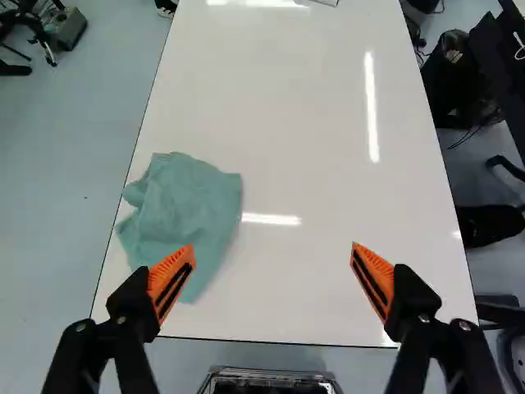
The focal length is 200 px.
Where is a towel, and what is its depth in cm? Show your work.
Position in the image: (182, 217)
Endpoints: (127, 202), (227, 245)
Apparent span = sqrt((227 - 127)^2 + (245 - 202)^2) = 109 px
Actual span ≈ 17.0 cm
Depth = focal length * actual span / apparent span = 200 * 17.0 / 109 = 31.2 cm
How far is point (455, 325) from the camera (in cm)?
10.1
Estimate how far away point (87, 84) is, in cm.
136.7
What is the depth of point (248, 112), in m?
0.41
